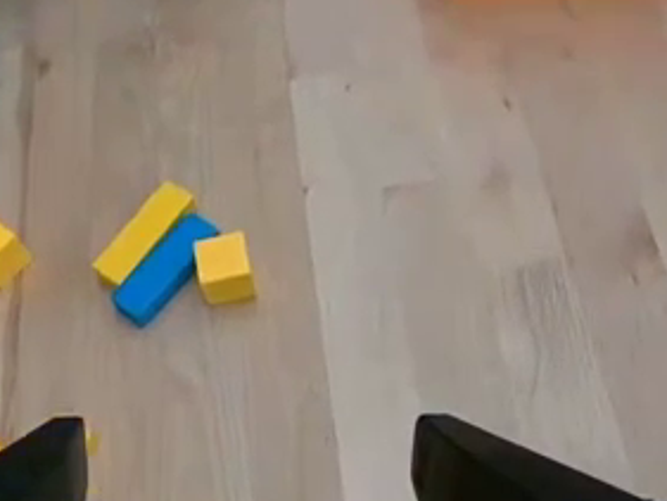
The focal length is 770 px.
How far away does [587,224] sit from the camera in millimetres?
477

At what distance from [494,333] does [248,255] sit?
0.490 ft

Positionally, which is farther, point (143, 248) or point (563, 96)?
point (563, 96)

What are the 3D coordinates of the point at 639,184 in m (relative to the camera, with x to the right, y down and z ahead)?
(0.172, -0.037, 0.490)

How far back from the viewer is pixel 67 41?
0.58 m

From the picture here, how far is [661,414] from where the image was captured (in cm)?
41.9

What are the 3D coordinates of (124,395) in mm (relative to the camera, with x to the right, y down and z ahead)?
(-121, 84, 430)

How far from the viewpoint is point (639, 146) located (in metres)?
0.50

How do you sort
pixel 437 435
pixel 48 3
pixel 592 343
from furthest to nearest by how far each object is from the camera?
pixel 48 3 > pixel 592 343 > pixel 437 435

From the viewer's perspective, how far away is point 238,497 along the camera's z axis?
0.40 m

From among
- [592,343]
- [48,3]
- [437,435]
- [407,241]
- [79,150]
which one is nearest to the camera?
[437,435]

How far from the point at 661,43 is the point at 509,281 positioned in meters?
0.20

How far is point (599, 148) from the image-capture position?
50.4cm

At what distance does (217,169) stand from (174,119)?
5.6 centimetres

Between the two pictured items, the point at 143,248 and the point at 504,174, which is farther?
the point at 504,174

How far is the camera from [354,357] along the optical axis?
0.44 meters

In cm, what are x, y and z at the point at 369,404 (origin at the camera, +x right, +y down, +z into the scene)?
(1.8, 8.4, 42.4)

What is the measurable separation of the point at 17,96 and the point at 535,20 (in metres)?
0.37

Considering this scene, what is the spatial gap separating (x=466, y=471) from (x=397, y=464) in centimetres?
32.6

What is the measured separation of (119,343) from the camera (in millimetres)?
447

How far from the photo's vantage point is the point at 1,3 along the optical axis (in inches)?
23.88

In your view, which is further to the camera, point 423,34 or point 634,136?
point 423,34

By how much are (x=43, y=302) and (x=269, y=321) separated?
14.5 centimetres
